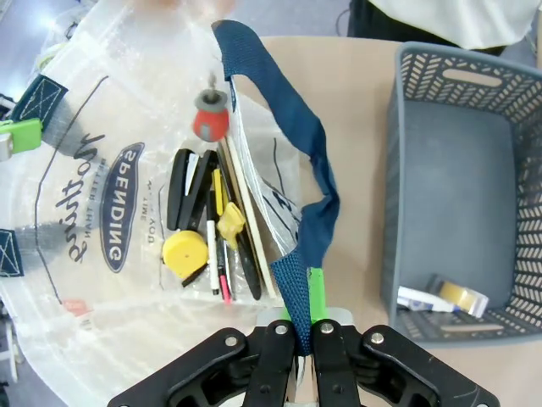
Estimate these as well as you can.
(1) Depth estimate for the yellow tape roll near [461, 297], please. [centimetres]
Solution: 31.9 cm
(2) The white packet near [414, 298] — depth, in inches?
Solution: 13.5 in
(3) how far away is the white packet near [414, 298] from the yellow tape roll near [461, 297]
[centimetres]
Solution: 6.2 cm
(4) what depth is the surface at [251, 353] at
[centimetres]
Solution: 9.3 cm
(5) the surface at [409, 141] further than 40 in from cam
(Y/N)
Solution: N
